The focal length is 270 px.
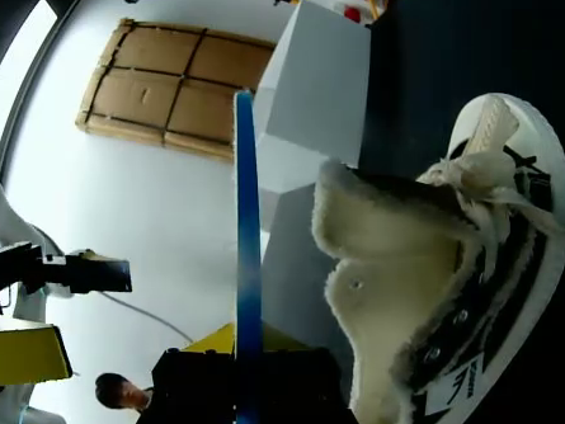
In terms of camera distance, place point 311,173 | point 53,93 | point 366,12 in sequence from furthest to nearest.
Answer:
point 366,12 → point 53,93 → point 311,173

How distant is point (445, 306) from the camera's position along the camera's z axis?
82 millimetres

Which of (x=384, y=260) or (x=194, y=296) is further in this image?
(x=194, y=296)

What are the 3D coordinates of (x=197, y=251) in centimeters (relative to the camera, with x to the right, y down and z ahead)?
(-48.0, 22.5, 145.7)

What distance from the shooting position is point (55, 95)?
3.935 feet

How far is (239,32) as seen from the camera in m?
1.479

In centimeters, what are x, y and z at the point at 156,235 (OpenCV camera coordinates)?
(-70.4, 12.7, 139.2)

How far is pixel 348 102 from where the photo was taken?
0.372 metres

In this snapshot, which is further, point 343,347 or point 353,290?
point 343,347

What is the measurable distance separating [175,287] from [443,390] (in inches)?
60.41

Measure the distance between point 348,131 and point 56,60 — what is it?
213.7 centimetres

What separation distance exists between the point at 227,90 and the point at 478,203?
4.891 feet

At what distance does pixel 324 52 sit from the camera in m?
0.366

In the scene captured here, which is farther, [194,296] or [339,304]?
[194,296]

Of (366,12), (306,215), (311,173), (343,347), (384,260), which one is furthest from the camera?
(366,12)

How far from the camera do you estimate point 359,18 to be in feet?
5.541

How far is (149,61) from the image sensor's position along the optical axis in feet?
4.142

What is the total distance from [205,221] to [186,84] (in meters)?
0.797

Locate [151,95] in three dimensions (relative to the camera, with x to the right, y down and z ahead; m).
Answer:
(-0.705, -0.665, 1.272)

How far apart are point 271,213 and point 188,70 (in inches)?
38.41

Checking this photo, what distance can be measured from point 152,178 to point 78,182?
19.53 inches

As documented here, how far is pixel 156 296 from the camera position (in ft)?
4.531

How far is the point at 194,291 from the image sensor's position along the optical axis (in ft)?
4.760
